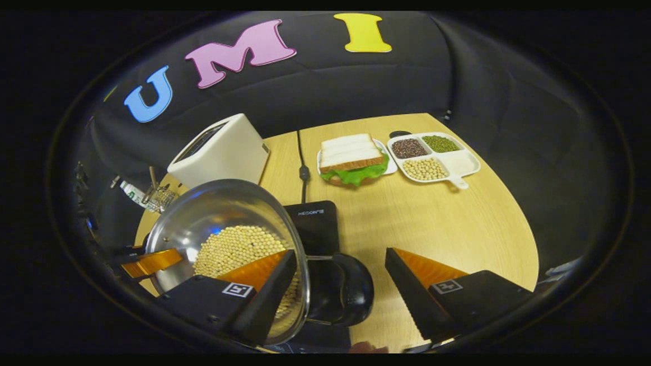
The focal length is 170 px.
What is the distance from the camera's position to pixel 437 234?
0.177 meters

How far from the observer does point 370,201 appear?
0.242 metres

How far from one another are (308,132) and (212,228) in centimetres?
35.3

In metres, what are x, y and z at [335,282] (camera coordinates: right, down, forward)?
(0.008, 0.115, 0.146)

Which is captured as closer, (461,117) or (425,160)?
(425,160)

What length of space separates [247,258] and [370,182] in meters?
0.225

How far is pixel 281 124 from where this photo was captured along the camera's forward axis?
23.11 inches

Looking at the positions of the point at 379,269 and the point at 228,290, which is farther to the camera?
the point at 379,269

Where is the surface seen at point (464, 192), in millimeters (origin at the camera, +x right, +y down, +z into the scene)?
(227, 12, 204)

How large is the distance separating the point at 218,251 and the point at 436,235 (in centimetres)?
30.5

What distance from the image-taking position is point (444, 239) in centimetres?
16.9

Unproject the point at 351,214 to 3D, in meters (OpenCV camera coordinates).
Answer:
(0.037, 0.050, 0.234)

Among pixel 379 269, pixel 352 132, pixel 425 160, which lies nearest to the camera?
pixel 379 269

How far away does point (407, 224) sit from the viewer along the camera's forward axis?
0.659 feet

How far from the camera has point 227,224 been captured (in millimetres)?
215

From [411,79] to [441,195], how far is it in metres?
0.512

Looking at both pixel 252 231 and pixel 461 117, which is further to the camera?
pixel 461 117

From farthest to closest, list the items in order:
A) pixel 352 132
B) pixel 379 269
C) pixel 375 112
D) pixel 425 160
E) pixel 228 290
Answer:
pixel 375 112
pixel 352 132
pixel 425 160
pixel 379 269
pixel 228 290

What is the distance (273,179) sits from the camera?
33.6 centimetres

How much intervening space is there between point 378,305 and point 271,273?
0.444 feet

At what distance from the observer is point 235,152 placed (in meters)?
0.280

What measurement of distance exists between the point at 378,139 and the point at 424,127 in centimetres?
14.6

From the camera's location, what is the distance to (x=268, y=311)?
0.062 m
